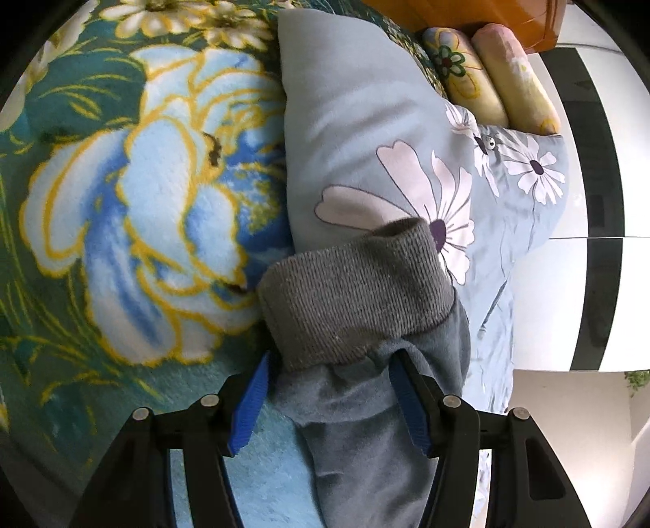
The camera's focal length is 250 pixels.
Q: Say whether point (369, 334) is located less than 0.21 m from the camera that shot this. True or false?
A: True
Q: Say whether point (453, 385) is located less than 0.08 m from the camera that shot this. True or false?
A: False
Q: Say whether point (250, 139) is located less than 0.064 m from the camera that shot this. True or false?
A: False
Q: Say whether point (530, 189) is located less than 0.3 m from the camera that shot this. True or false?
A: False
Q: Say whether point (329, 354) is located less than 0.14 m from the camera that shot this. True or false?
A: True
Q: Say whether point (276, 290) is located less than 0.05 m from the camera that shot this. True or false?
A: False
